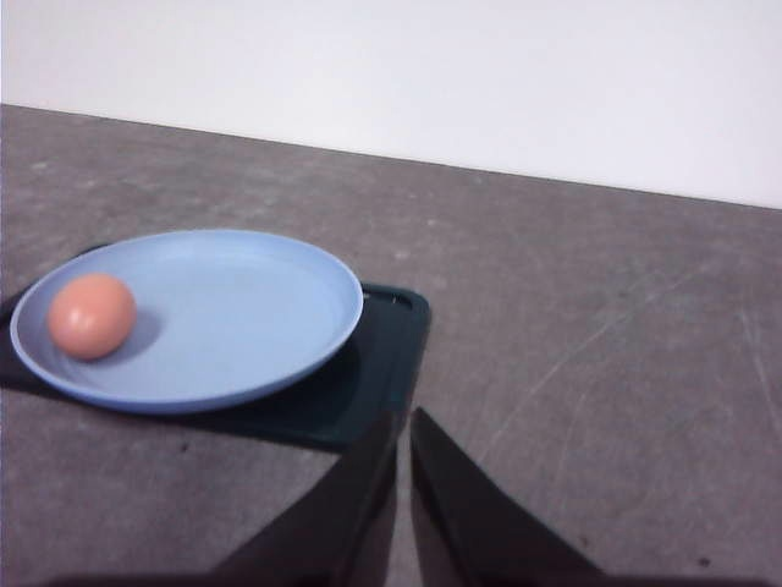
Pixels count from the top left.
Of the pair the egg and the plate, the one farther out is the plate.
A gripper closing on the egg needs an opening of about 4.8 cm.
